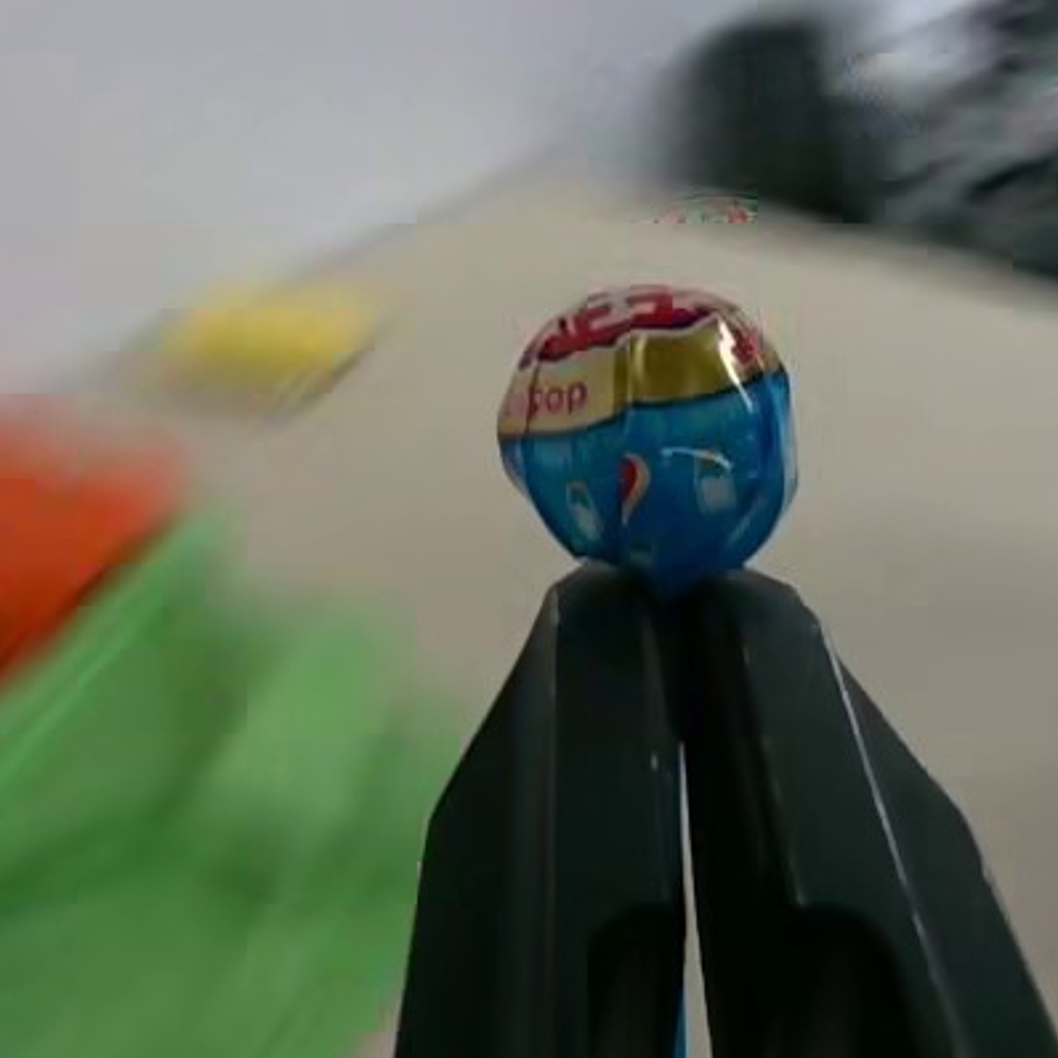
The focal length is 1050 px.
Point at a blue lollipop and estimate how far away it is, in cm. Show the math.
Location: (652, 437)
Edge pixels: (498, 434), (793, 434)
Span in the image = 793 - 498 = 295 px
Actual span ≈ 2.6 cm
Distance from the camera = focal length * actual span / span in the image = 1050 * 2.6 / 295 = 9.3 cm
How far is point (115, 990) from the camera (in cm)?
30.1
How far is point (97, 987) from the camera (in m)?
0.301
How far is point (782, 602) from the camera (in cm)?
8.3
